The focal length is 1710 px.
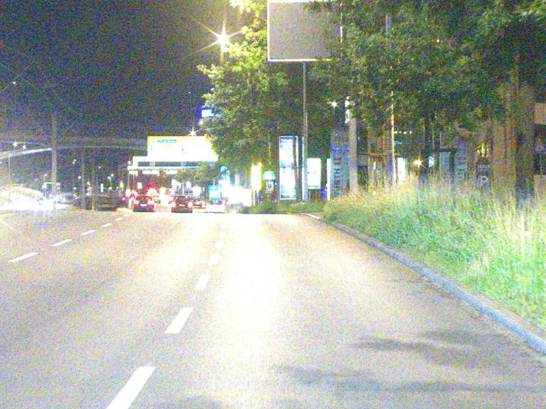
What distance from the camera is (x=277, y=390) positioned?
11.9m

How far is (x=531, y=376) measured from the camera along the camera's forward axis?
42.0 ft

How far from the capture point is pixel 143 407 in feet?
36.0

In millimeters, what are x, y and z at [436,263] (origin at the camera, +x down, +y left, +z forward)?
(897, -2503, 26090)

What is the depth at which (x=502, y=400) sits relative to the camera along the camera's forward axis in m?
11.4

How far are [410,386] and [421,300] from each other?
26.7ft

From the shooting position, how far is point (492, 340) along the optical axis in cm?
1556

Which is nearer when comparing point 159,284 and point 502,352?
point 502,352

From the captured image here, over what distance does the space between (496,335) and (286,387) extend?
14.9 feet

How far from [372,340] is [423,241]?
14886 mm

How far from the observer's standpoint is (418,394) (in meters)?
11.7

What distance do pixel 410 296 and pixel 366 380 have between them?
8.52 meters

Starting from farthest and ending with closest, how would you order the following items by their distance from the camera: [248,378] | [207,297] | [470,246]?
[470,246]
[207,297]
[248,378]

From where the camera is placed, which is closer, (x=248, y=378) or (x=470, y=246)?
(x=248, y=378)

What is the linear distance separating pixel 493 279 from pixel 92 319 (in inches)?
258

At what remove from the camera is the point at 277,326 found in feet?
55.7

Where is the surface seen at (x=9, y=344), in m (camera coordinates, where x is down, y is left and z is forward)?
(1.20, 2.28, 14.87)

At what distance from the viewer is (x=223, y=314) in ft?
59.9

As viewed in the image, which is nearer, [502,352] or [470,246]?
[502,352]

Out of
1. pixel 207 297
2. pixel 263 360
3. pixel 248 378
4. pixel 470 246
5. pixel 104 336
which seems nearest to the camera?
pixel 248 378

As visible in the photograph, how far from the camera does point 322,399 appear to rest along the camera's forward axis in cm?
1137

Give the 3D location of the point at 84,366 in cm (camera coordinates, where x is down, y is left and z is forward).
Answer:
(124, 145, 1322)

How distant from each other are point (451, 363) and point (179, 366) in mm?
2185
